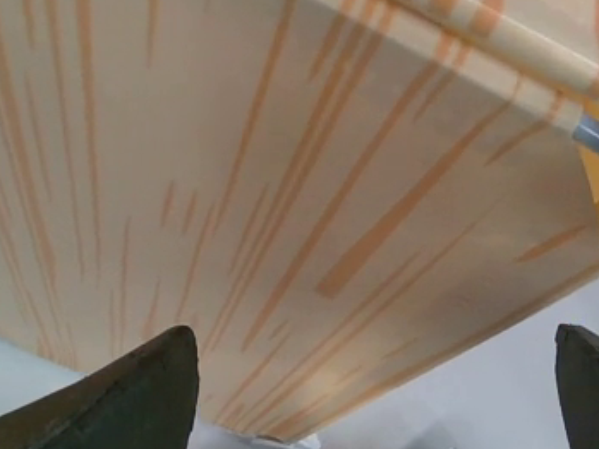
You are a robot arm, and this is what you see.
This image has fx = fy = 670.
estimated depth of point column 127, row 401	11.2 centimeters
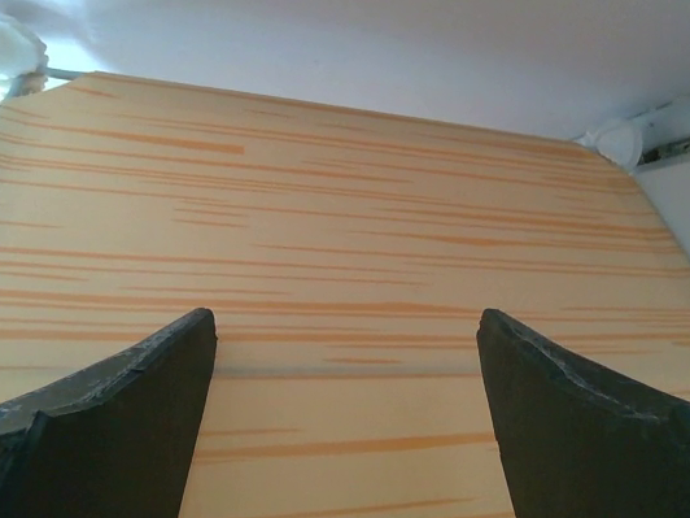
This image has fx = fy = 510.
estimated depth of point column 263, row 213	18.6 centimeters
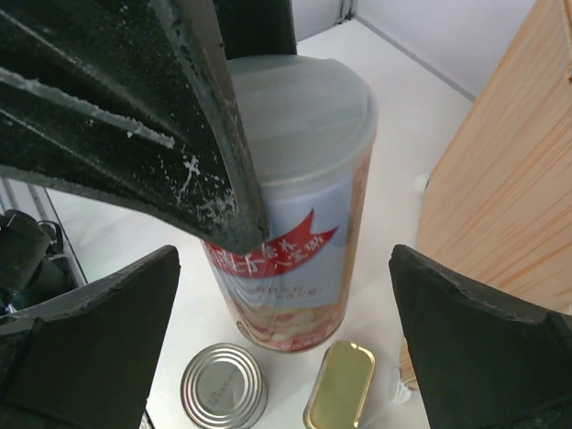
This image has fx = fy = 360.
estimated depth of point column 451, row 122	63.5 centimeters
